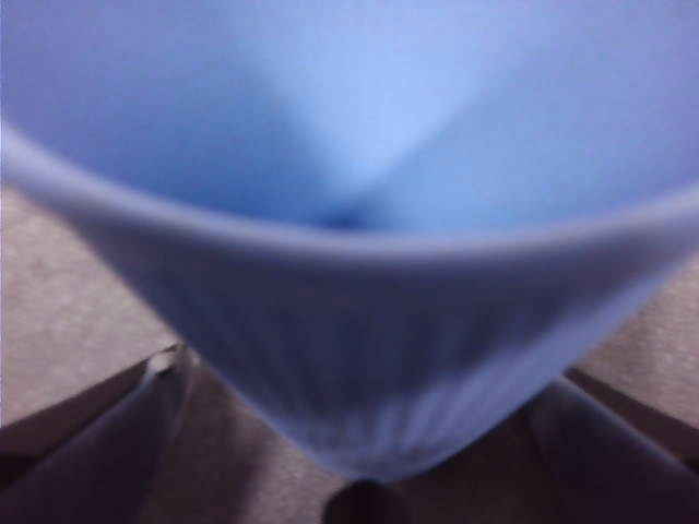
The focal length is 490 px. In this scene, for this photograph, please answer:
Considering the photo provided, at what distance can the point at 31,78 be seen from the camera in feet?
0.33

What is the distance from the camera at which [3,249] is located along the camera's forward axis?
0.536 ft

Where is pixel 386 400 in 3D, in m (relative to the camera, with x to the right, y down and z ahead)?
(0.005, 0.023, 0.081)

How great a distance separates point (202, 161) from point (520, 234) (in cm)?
8.6

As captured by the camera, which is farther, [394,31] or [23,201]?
[23,201]

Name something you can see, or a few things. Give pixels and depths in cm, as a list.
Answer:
- cup (350, 218): 14.8 cm

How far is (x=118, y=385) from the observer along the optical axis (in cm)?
10.1

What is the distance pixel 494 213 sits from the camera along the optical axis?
0.13 metres

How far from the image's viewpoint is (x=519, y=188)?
0.12 meters

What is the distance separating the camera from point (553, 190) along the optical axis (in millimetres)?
119

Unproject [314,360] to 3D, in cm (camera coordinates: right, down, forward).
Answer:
(-0.7, 1.5, 7.4)

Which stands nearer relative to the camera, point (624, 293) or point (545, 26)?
point (624, 293)

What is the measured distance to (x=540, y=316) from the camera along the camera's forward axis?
0.07 metres

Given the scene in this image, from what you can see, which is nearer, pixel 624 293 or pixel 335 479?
pixel 624 293

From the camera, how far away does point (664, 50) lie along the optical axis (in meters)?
0.10

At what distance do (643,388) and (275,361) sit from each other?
0.351 feet

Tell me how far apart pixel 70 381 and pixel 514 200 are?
0.423 ft

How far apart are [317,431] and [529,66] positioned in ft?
0.31
